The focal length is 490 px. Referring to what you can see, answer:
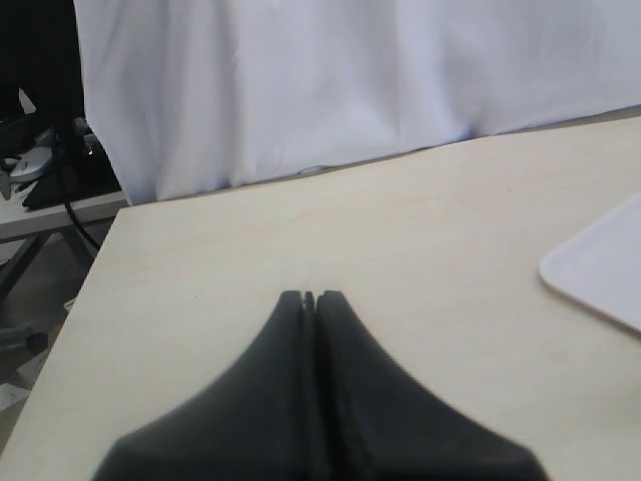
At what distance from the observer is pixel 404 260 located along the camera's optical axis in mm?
476

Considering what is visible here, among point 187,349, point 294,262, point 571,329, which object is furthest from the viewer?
point 294,262

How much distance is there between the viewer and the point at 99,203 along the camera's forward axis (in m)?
0.80

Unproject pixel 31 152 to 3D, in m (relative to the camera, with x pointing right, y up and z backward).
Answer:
(-0.535, 0.122, -0.928)

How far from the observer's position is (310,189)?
0.65 m

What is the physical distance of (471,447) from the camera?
5.8cm

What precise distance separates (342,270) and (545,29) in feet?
1.32

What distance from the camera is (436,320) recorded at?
1.300 ft

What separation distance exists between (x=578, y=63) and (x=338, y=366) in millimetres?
674

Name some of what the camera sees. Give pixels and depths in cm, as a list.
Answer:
- white curtain (351,81): 63.7 cm

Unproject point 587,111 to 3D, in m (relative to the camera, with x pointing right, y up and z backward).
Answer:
(0.357, 0.141, -0.661)

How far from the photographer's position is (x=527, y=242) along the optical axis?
464mm

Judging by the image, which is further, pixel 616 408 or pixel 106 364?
pixel 106 364

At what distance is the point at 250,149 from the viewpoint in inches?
25.89

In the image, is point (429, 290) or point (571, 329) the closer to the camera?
point (571, 329)

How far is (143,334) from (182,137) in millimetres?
292

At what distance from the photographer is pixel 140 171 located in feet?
2.26

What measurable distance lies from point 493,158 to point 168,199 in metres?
0.44
